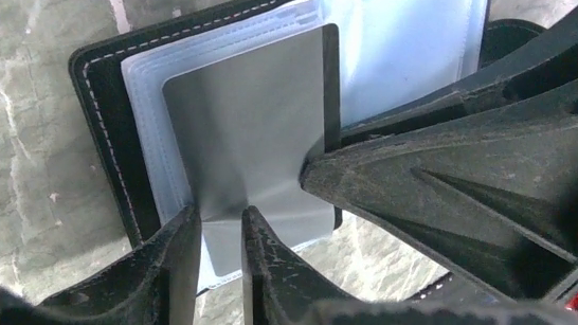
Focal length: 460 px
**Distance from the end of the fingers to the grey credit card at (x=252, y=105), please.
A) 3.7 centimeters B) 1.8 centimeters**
A

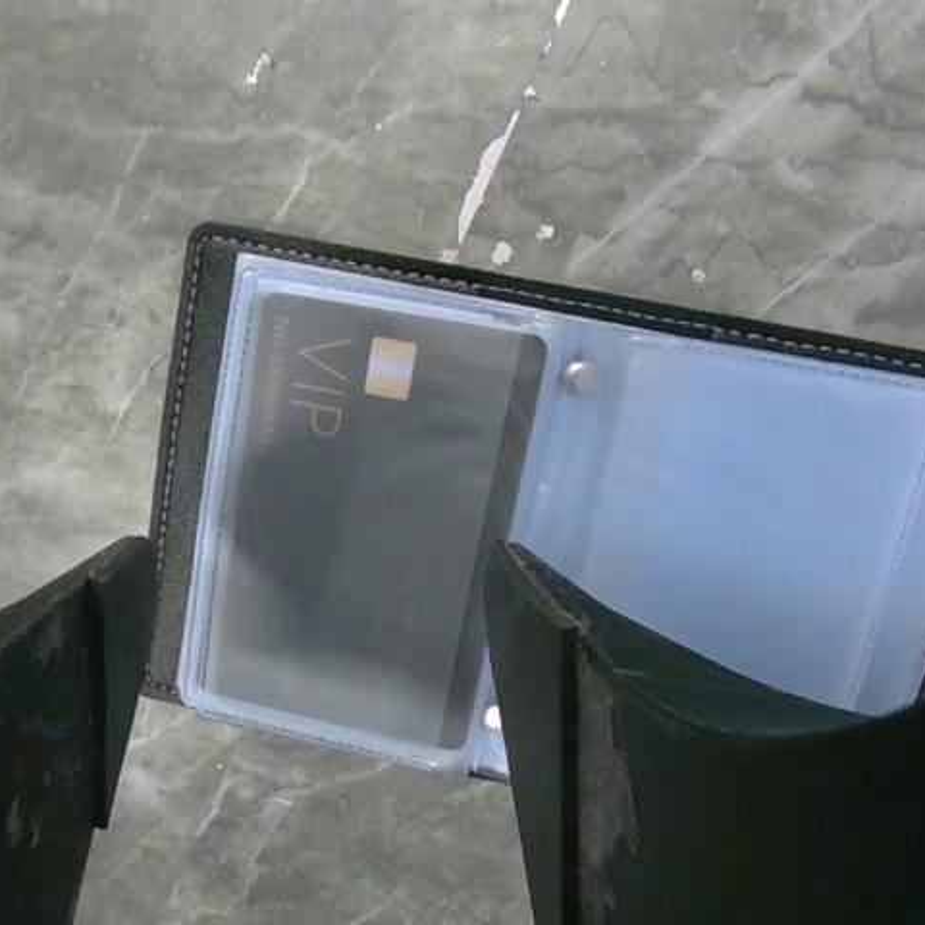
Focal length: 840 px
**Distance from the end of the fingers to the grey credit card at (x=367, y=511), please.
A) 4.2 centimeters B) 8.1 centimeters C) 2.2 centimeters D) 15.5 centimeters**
C

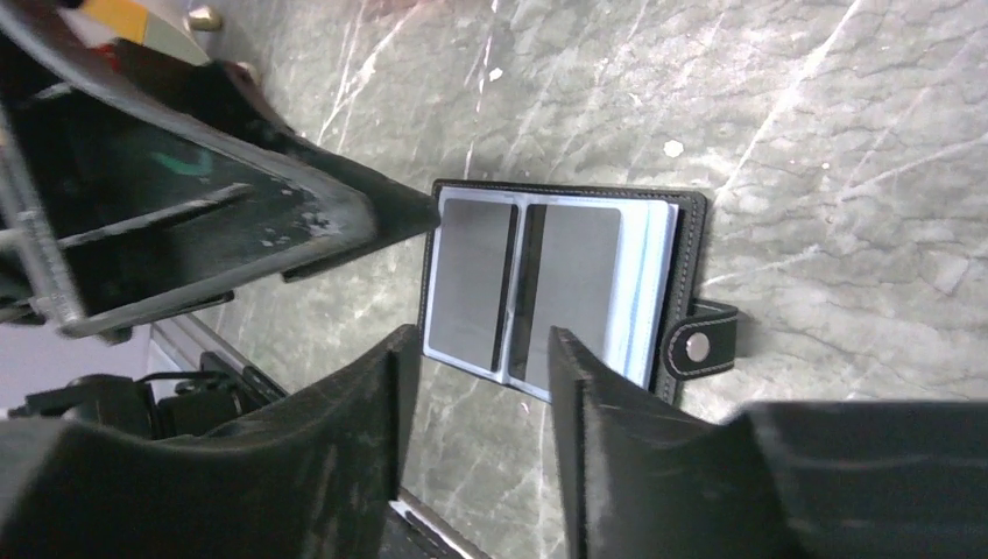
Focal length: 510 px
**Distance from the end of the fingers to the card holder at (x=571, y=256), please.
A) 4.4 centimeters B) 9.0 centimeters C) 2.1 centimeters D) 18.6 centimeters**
B

